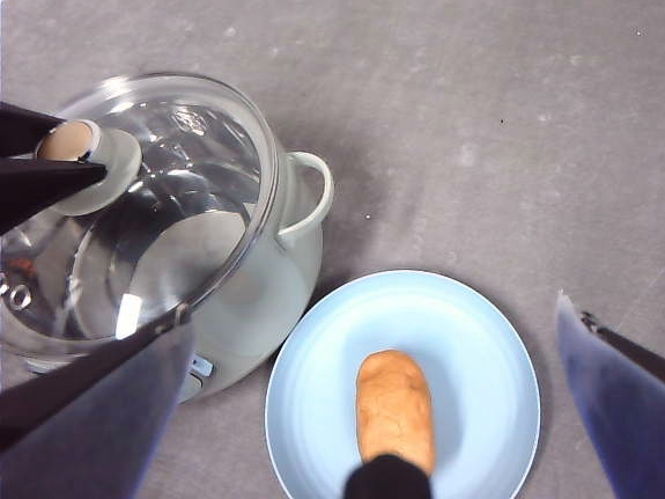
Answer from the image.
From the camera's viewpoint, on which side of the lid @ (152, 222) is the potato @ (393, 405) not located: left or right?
left
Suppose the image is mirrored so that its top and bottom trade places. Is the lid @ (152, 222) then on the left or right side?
left
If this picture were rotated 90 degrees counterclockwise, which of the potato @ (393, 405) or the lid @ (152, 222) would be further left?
the lid
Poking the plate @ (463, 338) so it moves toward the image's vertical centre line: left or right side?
right
